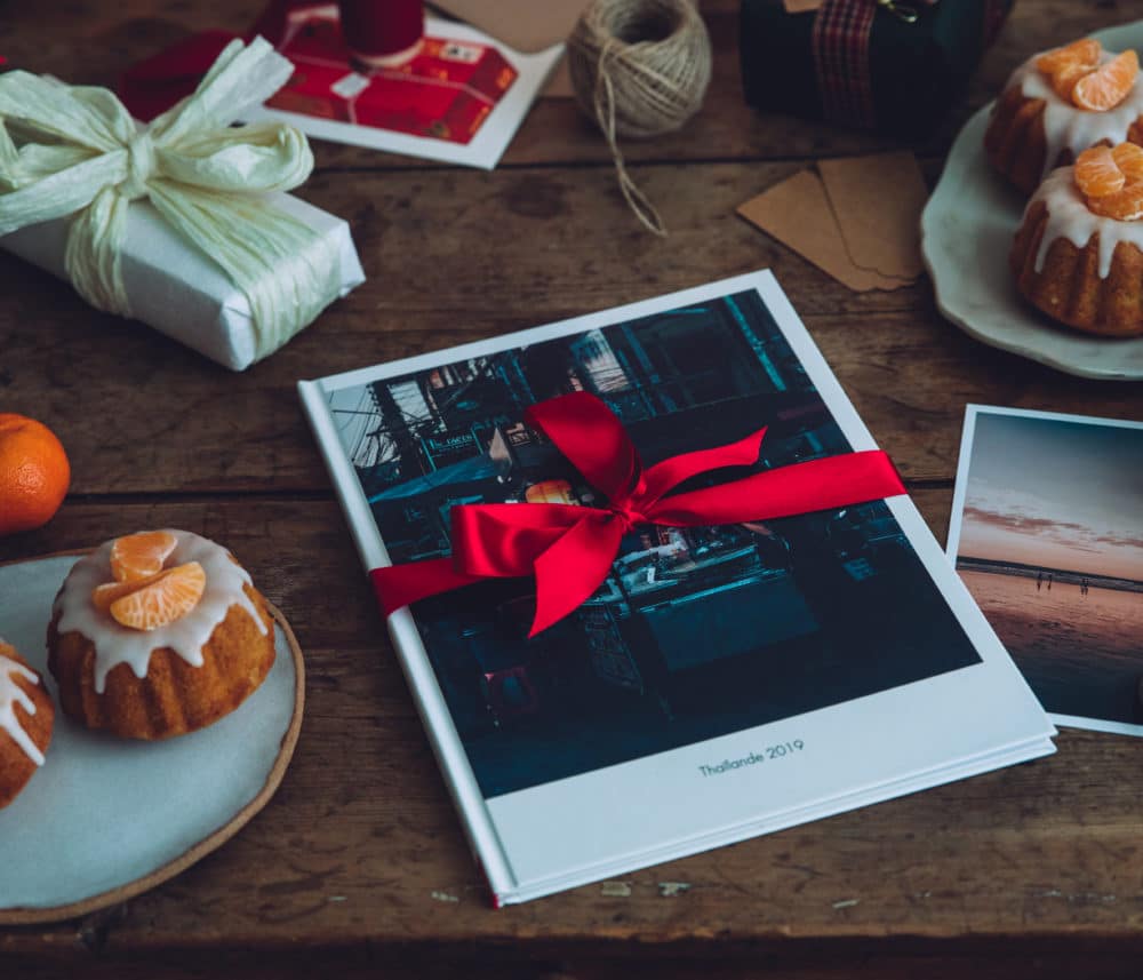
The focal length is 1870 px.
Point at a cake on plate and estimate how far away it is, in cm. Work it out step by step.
Location: (158, 636)
Edges: (48, 663), (265, 608)
Apparent size = √((265 − 48)² + (663 − 608)²) = 224 px
Real size ≈ 8.1 cm
Distance = focal length × real size ÷ apparent size = 1870 × 8.1 ÷ 224 = 67.6 cm
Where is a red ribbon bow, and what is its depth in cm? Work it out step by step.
Location: (630, 498)
Edges: (374, 571), (881, 452)
Apparent size = √((881 − 374)² + (571 − 452)²) = 521 px
Real size ≈ 21.1 cm
Distance = focal length × real size ÷ apparent size = 1870 × 21.1 ÷ 521 = 75.7 cm
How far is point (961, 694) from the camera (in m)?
0.714
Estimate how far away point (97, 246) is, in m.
0.815
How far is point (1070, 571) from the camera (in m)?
0.756
